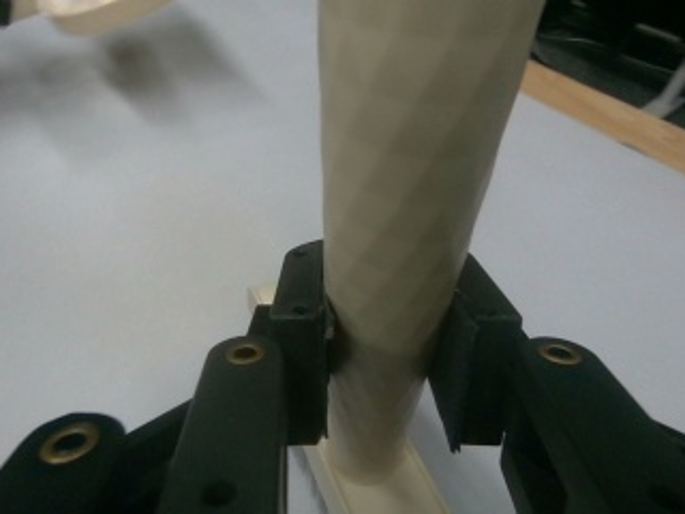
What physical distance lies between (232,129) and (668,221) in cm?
33.5

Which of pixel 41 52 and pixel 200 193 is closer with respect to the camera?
pixel 200 193

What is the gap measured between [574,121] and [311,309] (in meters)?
0.407

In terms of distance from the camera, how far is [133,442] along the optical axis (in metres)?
0.063

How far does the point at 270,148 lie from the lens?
0.366m

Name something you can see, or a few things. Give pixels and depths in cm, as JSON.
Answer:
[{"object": "round handle", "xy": [412, 161], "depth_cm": 5.8}]

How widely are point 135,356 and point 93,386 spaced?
0.025m

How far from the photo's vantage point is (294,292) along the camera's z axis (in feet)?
0.278

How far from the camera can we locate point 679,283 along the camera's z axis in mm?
299

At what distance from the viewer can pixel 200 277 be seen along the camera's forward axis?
0.934 ft

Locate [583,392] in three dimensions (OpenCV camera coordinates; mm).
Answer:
(32, 18, 63)

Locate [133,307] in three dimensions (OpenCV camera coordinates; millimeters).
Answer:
(-123, 29, 269)

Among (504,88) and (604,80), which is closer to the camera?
(504,88)

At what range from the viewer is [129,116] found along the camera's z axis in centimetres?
38.7

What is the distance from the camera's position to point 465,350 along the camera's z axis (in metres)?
0.078

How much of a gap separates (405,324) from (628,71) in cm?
206.6

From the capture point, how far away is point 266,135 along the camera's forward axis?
0.377m

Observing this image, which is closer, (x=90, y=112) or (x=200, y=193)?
(x=200, y=193)
